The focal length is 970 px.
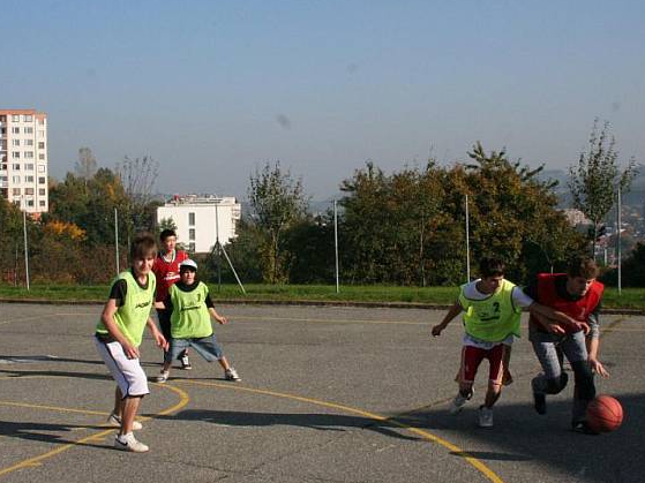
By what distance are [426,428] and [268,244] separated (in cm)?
2209

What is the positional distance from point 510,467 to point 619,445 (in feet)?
4.21

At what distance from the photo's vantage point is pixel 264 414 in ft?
32.4

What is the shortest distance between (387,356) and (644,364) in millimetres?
3584

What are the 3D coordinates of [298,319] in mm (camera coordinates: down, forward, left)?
(1648, 20414, 510)

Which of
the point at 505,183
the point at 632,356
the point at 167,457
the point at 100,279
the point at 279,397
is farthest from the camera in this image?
the point at 505,183

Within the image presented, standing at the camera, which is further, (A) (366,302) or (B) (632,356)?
(A) (366,302)

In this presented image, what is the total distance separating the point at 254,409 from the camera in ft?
33.3

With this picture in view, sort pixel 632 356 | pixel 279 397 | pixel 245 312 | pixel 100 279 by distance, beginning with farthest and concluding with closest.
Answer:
pixel 100 279 > pixel 245 312 > pixel 632 356 > pixel 279 397

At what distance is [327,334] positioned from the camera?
17.5m

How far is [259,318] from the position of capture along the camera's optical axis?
20.8m

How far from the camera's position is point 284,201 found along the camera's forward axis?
30.5 m

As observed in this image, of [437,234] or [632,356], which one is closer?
[632,356]

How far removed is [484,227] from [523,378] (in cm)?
2444

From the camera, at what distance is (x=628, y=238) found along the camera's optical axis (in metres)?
28.8

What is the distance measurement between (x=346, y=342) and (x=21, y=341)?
19.3 feet

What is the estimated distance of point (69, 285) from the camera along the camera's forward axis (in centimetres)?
3110

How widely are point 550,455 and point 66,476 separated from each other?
387 cm

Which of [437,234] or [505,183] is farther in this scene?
[505,183]

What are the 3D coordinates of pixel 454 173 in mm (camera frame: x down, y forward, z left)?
(-2886, 41172, -5573)

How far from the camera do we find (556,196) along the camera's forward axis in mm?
41879

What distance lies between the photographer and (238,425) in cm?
932

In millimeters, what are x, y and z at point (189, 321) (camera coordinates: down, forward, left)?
(981, 11947, 1635)
